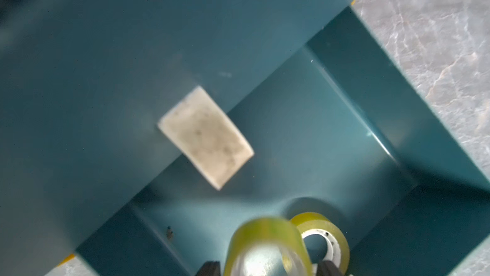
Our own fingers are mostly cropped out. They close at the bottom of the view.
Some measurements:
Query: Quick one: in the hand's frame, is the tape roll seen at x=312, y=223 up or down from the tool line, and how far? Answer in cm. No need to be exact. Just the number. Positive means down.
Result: 2
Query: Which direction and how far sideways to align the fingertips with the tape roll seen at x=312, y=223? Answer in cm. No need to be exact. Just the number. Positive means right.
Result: 3
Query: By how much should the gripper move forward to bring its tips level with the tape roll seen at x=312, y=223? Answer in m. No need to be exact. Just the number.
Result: 0.05
